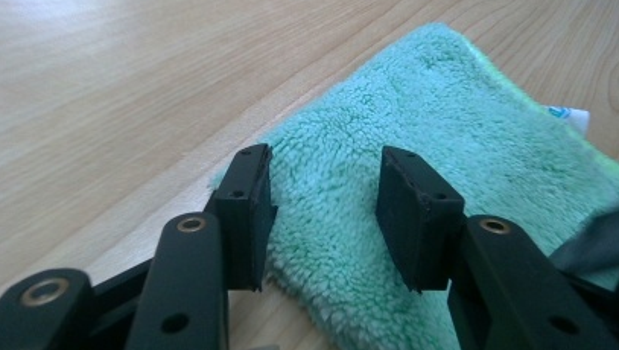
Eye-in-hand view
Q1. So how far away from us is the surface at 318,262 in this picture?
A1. That's 9.7 centimetres.

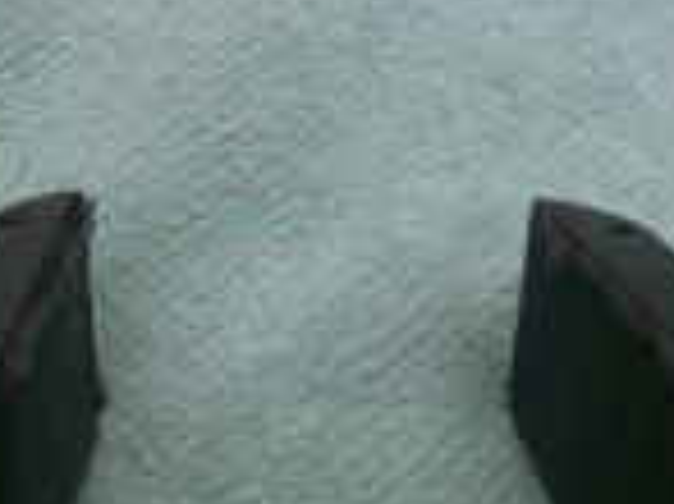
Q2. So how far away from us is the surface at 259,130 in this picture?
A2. That's 10.9 centimetres.

